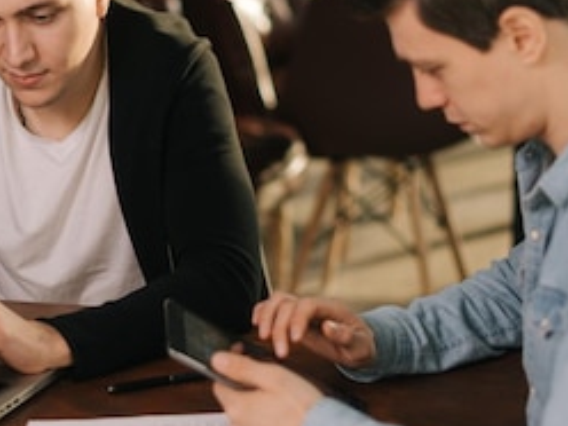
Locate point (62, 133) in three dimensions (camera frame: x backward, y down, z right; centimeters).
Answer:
(-281, -12, -33)

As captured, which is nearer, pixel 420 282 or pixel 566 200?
pixel 566 200

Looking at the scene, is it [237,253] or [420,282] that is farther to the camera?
[420,282]

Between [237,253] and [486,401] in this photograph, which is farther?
[237,253]

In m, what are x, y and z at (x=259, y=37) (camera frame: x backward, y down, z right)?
(-5.49, -0.51, -0.07)

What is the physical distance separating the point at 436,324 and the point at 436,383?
0.08 m

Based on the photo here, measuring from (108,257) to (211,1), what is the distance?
211 cm

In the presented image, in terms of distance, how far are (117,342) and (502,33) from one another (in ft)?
2.47

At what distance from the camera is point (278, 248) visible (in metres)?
5.31

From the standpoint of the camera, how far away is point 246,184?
9.20ft

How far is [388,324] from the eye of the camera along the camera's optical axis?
229 cm

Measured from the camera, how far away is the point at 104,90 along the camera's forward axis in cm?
282

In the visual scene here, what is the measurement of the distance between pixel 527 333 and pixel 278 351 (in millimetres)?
337

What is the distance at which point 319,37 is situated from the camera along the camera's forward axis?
488 centimetres

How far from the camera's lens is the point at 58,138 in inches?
111

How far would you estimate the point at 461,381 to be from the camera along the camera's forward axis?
2.28 meters

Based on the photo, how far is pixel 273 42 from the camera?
19.0 feet

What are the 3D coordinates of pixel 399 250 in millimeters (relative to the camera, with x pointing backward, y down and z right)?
(-5796, 115, 352)

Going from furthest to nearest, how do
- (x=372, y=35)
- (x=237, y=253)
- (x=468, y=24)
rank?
1. (x=372, y=35)
2. (x=237, y=253)
3. (x=468, y=24)

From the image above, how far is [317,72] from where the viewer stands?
16.1 ft

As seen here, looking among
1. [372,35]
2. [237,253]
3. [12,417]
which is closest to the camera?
[12,417]

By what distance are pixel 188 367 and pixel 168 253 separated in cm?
55

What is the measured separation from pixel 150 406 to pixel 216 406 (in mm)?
83
